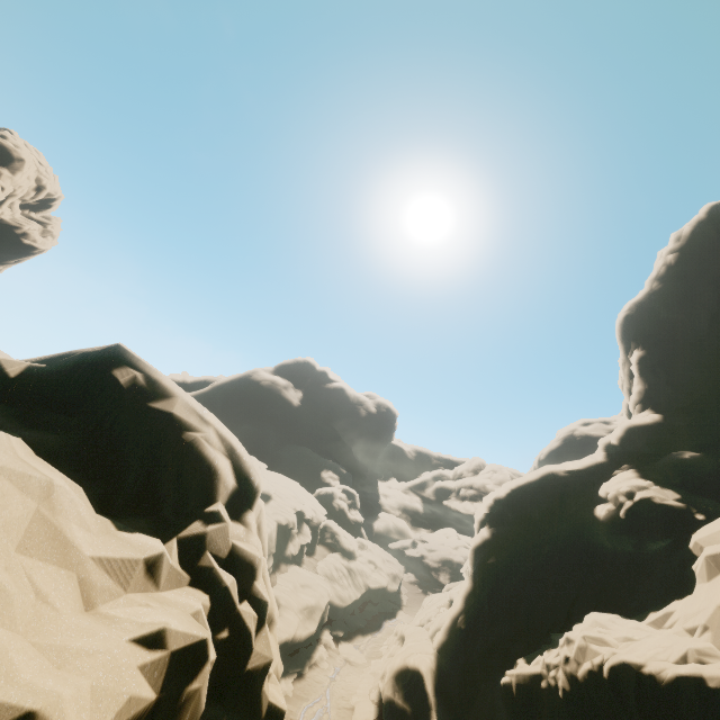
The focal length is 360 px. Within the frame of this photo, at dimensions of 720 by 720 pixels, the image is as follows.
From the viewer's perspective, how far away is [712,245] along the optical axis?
26.9 m

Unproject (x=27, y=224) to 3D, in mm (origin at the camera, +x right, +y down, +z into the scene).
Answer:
(-54771, -22335, 59312)

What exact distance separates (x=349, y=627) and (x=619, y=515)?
94.9 feet

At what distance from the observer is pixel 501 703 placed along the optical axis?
1842 cm

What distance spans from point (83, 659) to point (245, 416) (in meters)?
72.0

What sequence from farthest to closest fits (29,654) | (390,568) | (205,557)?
(390,568) > (205,557) > (29,654)

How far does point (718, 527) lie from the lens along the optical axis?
634 inches

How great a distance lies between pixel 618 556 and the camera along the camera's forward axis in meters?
20.7

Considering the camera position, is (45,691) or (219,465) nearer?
(45,691)

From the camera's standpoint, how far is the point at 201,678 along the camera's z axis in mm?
3689

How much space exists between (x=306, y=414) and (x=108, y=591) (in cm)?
7596

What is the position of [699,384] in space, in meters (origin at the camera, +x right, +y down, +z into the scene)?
(23.47, 1.67, 24.91)

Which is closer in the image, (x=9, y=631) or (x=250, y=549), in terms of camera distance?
(x=9, y=631)

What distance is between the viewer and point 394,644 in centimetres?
2961

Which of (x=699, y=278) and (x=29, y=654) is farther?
(x=699, y=278)

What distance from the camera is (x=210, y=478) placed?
17.7ft

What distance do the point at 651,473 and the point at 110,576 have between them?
28131 millimetres

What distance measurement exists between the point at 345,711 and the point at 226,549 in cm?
2937

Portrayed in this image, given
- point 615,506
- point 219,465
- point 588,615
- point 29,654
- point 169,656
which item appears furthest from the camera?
point 615,506

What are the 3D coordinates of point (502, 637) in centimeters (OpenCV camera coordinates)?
(810, 1578, 2048)

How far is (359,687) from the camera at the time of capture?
2711 centimetres

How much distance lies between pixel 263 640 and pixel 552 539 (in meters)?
24.1

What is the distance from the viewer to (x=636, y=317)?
29.7m
